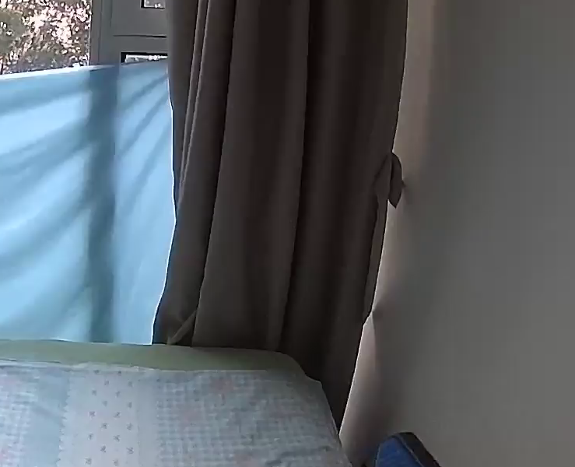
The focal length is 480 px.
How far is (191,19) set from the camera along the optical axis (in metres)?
0.854

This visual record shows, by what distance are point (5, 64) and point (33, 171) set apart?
28.3 centimetres

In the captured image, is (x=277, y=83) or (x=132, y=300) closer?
(x=277, y=83)

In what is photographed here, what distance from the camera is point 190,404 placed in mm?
848

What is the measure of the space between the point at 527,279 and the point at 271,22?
2.032 feet

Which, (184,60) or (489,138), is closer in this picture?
(489,138)

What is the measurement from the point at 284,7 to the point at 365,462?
0.979 m

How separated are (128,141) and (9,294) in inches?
20.40

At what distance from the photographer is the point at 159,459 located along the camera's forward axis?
70.5 cm

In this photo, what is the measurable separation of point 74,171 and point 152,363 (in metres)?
0.493

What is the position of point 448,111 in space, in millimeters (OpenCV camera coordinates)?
(304, -226, 828)

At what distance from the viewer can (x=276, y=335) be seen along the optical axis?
1106 mm

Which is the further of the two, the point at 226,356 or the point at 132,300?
the point at 132,300

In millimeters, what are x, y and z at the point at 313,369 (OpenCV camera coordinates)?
(69, 323, 1122)

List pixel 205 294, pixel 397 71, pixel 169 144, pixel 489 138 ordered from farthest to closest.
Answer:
pixel 169 144 → pixel 205 294 → pixel 397 71 → pixel 489 138

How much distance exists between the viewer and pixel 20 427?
69.2 cm

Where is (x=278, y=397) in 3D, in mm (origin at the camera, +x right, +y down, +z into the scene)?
(-10, 323, 914)

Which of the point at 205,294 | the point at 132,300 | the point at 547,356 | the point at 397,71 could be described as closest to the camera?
the point at 547,356

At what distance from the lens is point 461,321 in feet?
2.514

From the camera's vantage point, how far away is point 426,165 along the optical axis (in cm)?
90.1

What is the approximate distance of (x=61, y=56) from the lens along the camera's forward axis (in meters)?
0.987

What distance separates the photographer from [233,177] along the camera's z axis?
0.912 metres

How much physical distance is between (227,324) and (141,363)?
0.217 meters
